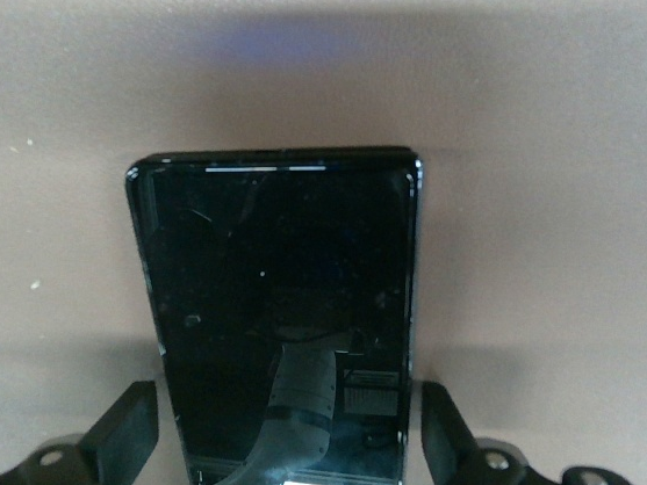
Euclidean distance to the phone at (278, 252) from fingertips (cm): 7.4
